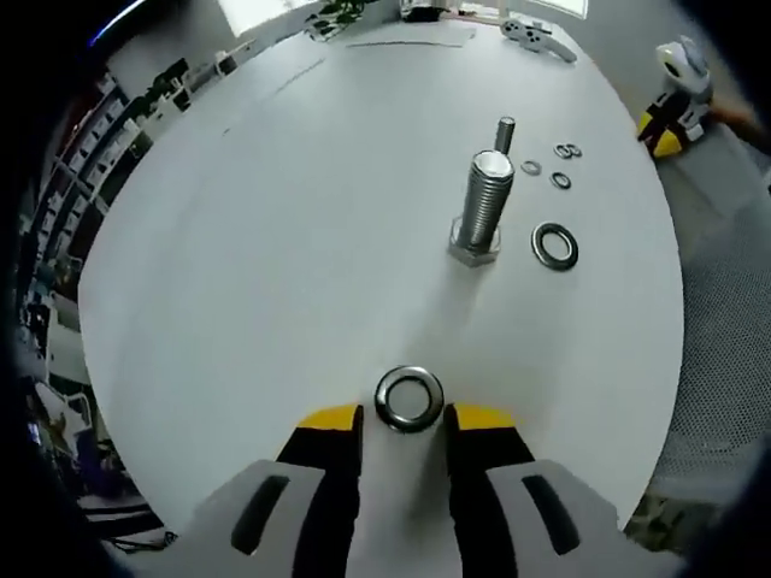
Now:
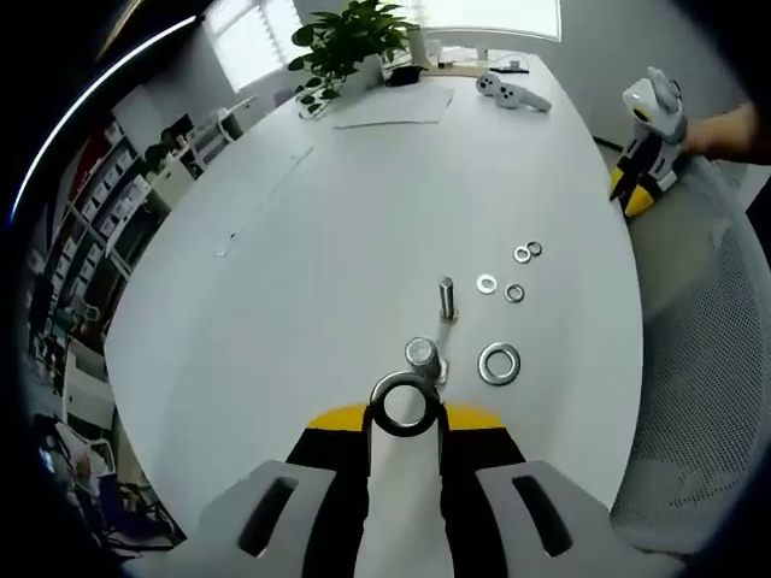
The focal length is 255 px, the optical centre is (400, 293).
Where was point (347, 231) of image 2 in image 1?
[362, 111]
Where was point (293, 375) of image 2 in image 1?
[276, 254]
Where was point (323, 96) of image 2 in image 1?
[338, 21]
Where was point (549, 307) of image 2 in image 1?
[595, 204]
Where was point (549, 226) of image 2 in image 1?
[584, 139]
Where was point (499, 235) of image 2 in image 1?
[535, 131]
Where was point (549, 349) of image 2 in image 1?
[602, 245]
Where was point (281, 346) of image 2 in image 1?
[265, 222]
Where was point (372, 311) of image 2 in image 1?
[392, 176]
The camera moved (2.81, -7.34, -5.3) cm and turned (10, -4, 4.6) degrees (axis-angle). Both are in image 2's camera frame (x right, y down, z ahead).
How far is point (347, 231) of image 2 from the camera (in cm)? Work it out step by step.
Match in image 1: (362, 111)
Lens distortion: too large to triangulate
Depth by eye ≈ 30.5 cm
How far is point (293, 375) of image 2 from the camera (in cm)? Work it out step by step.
Match in image 1: (276, 254)
Lens distortion: too large to triangulate
Depth by eye ≈ 23.0 cm
